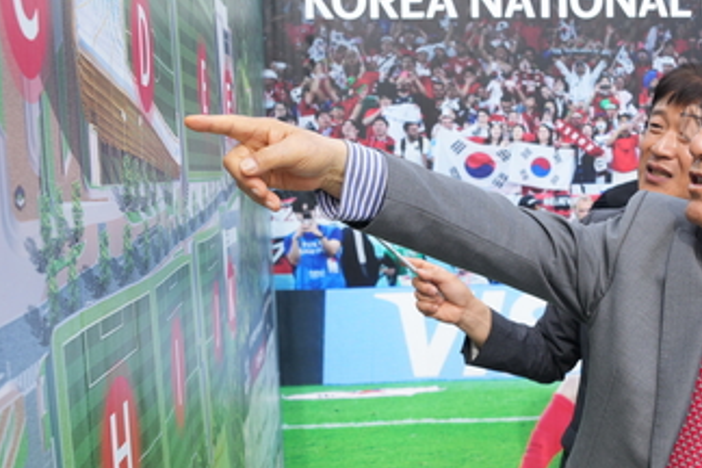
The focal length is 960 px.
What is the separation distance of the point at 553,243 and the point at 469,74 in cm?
335

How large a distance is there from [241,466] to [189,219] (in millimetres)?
918

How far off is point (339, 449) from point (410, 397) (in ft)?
1.40

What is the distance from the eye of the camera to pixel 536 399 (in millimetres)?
4598

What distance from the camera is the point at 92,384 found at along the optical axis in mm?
1034

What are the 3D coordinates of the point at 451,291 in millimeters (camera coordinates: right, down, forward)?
(184, 105, 1738)

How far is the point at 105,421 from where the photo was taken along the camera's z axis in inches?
42.4

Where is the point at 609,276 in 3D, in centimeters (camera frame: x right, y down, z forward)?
(39, 6, 141)

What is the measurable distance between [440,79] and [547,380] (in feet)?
9.69

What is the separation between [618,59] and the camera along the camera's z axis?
4.59 metres

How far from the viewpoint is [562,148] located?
4615 mm

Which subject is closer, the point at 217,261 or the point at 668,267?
the point at 668,267

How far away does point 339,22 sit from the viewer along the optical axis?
459 cm

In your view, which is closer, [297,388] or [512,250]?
[512,250]

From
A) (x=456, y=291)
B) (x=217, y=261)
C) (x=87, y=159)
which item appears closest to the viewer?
(x=87, y=159)

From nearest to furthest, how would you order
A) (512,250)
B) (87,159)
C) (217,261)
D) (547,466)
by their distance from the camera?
(87,159), (512,250), (217,261), (547,466)

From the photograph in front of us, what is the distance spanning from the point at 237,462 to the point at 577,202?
105 inches

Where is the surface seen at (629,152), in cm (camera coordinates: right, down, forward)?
(135, -40, 458)

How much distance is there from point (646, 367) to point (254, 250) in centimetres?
230

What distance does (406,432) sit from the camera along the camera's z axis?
4.59m

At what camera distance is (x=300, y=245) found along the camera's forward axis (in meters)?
4.63

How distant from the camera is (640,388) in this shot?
52.1 inches

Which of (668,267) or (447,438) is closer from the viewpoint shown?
(668,267)
